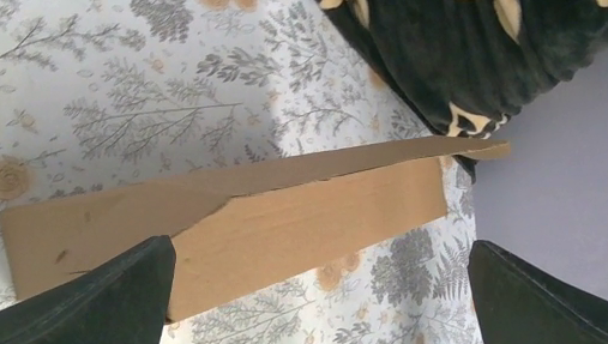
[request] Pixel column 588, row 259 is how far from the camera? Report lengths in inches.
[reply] About 30.8 in.
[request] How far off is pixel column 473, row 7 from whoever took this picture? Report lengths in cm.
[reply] About 59.3 cm.
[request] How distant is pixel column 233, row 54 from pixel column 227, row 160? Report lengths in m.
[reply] About 0.103 m.
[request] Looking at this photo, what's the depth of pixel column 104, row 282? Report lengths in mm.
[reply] About 108 mm.
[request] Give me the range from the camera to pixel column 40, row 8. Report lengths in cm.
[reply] About 37.8 cm.
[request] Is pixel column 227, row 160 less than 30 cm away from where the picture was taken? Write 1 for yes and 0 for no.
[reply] 0
